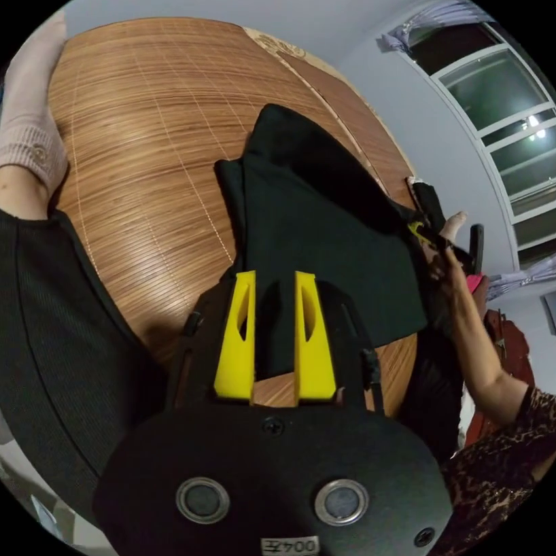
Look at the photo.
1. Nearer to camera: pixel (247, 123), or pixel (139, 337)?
pixel (139, 337)
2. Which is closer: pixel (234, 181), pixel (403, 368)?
pixel (234, 181)
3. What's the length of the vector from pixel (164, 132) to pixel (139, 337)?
roughly 0.308 m
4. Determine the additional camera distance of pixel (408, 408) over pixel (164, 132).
roughly 0.205 m
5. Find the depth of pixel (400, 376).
roughly 0.444 m
